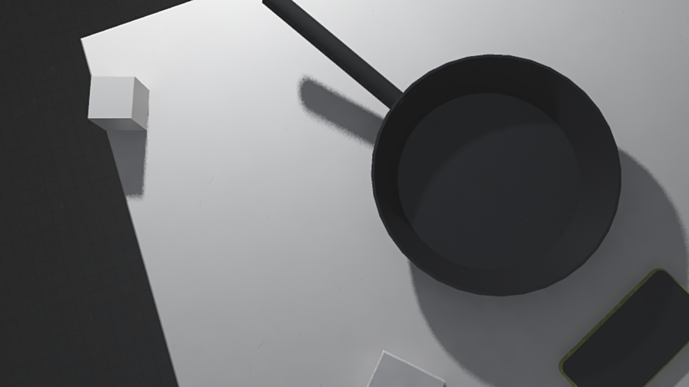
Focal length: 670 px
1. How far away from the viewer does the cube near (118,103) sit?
approx. 27.0 inches
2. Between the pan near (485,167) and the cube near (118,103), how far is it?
approx. 15.0 inches
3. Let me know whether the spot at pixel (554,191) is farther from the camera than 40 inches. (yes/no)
no
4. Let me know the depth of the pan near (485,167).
approx. 27.4 inches
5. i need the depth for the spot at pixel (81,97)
approx. 67.1 inches
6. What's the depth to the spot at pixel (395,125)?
approx. 26.8 inches
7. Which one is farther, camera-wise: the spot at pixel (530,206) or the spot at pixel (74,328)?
the spot at pixel (74,328)
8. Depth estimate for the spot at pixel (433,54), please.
approx. 28.5 inches
